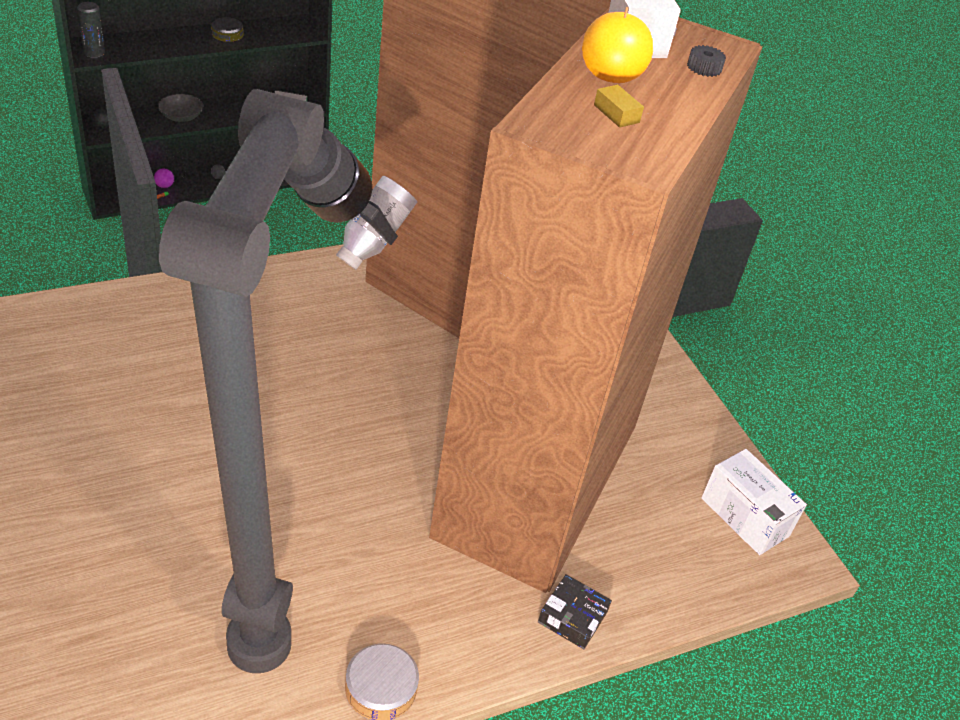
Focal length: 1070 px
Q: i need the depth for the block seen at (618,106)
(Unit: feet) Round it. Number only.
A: 3
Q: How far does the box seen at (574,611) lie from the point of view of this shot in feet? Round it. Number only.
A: 4
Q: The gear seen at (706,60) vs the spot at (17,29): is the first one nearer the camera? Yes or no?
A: Yes
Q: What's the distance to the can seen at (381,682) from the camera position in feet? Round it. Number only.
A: 4
